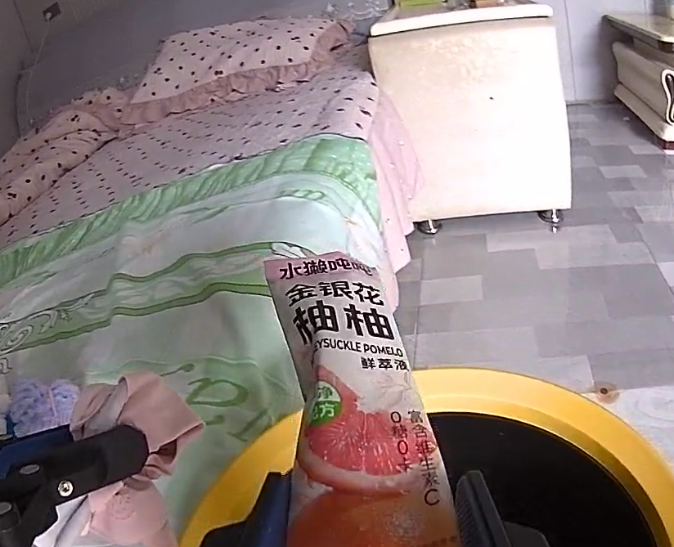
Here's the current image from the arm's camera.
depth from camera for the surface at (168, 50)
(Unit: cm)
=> About 178.2 cm from the camera.
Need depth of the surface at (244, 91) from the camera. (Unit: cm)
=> About 161.1 cm from the camera.
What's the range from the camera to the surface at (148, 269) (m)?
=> About 0.609 m from the camera.
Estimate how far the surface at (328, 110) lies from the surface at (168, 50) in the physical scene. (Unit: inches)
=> Roughly 45.3 in in a straight line.
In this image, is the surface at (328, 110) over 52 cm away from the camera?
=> Yes
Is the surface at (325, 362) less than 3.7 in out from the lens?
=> No
